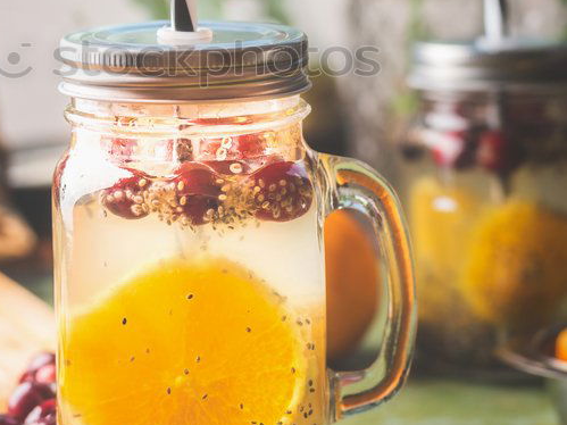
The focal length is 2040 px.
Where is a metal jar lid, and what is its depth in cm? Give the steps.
Pixel: (184, 65)
Edges: (59, 65), (305, 60)
Span in the image = √((305 - 59)² + (65 - 60)²) = 246 px
Actual span ≈ 6.8 cm
Distance = focal length · actual span / span in the image = 2040 · 6.8 / 246 = 56.4 cm
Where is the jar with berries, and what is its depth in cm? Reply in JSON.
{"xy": [202, 272], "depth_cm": 56.9}
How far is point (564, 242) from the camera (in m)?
0.741
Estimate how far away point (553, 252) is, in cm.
74.2
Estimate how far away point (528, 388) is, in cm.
75.1
